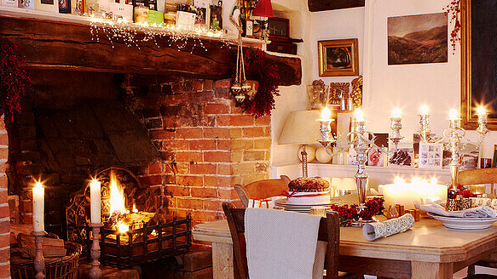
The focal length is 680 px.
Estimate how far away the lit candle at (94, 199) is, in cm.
385.7
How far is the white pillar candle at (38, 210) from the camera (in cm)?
358.4
